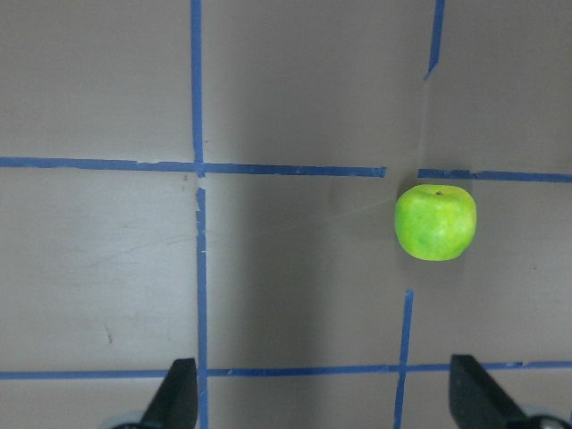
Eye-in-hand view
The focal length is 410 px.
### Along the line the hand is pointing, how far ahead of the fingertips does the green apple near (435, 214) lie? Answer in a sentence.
Counting only the direction the gripper points, the green apple near (435, 214) is ahead of the jaw tips by 23.7 centimeters.

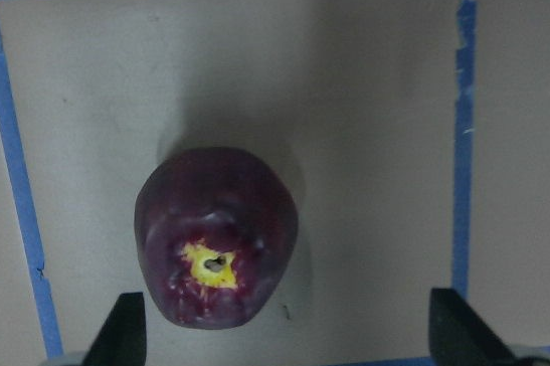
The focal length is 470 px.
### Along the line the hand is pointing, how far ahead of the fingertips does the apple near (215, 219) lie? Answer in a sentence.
Counting only the direction the gripper points, the apple near (215, 219) is ahead of the jaw tips by 2.4 centimeters.

